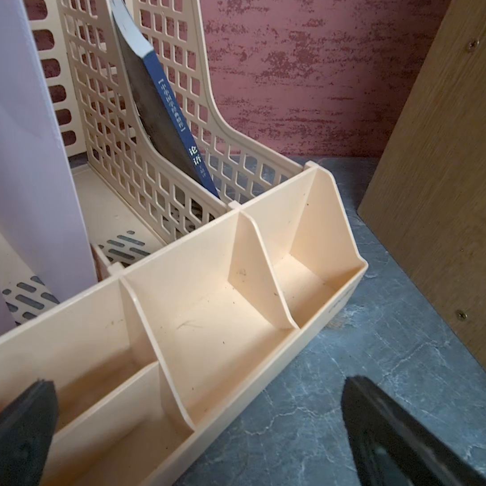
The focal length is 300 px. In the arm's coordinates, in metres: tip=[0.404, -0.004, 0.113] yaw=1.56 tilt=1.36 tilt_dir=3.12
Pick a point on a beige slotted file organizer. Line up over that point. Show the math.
Beige slotted file organizer: at (181, 335)
Going straight down, the gripper lands at: (194, 457)
Error right in the picture ≈ -0.009 m
Error up in the picture ≈ 0.062 m
Picture right, in the arm's axes = (cos(yaw), sin(yaw)) = (cos(1.56), sin(1.56)) = (0.011, 1.000)
Picture up, in the arm's axes = (-sin(yaw), cos(yaw)) = (-1.000, 0.011)
Move = error right · picture right + error up · picture up = -0.009 · (0.011, 1.000) + 0.062 · (-1.000, 0.011) = (-0.062, -0.008) m
Goal = tip + move = (0.404, -0.004) + (-0.062, -0.008) = (0.342, -0.012) m
Distance to move = √((-0.062)² + (-0.008)²) = 0.063 m
Lined up before the move (within 0.02 m)? 0.063 ≥ 0.02, so no
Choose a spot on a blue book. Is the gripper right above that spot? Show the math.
Blue book: at (160, 112)
Going straight down, the gripper lands at: (194, 457)
Error right in the picture ≈ -0.026 m
Error up in the picture ≈ 0.139 m
Picture right, in the arm's axes = (cos(yaw), sin(yaw)) = (cos(1.56), sin(1.56)) = (0.011, 1.000)
Picture up, in the arm's axes = (-sin(yaw), cos(yaw)) = (-1.000, 0.011)
Move = error right · picture right + error up · picture up = -0.026 · (0.011, 1.000) + 0.139 · (-1.000, 0.011) = (-0.139, -0.024) m
Goal = tip + move = (0.404, -0.004) + (-0.139, -0.024) = (0.265, -0.028) m
Distance to move = √((-0.139)² + (-0.024)²) = 0.141 m
Lined up (within 0.02 m)? 0.141 ≥ 0.02, so no
